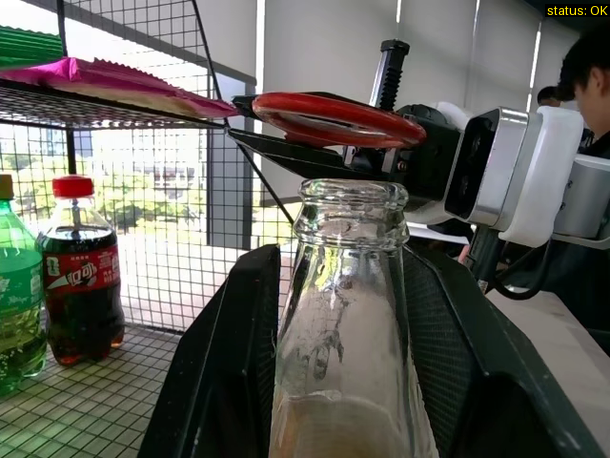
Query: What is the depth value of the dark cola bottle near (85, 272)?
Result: Roughly 30.1 centimeters.
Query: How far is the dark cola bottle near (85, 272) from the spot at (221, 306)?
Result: Best guess: 27.7 centimeters.
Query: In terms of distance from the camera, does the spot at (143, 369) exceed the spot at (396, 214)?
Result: Yep
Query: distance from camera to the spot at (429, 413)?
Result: The spot at (429, 413) sits about 8.3 centimeters away.
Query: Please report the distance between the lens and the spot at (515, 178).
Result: Around 13.3 centimeters.
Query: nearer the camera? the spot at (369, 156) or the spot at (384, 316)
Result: The spot at (384, 316) is closest.
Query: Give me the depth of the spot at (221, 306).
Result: I'd estimate 7.5 centimeters.
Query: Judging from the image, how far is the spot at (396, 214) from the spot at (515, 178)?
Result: Roughly 6.9 centimeters in a straight line.
